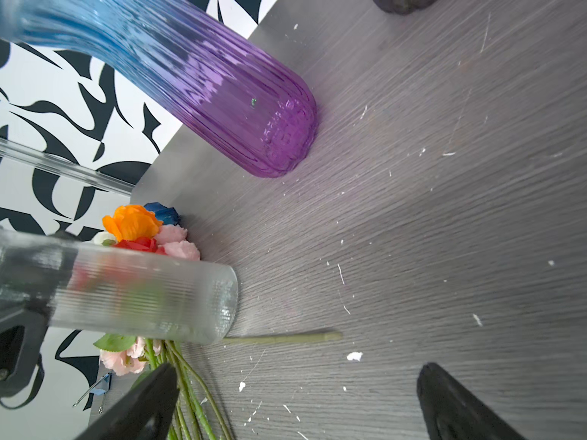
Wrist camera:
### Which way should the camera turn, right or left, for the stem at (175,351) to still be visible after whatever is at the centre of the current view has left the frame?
Left.

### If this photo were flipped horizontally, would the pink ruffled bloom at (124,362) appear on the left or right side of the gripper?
Right.

